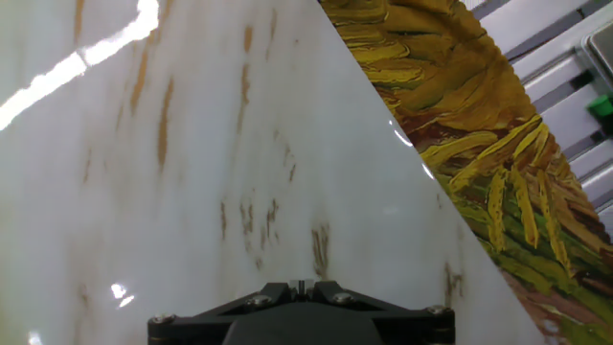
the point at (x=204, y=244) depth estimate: 327 mm
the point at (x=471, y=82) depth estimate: 311 mm
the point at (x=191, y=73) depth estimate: 332 mm
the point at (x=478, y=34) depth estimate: 309 mm
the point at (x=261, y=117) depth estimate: 326 mm
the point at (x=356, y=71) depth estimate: 320 mm
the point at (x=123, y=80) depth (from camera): 337 mm
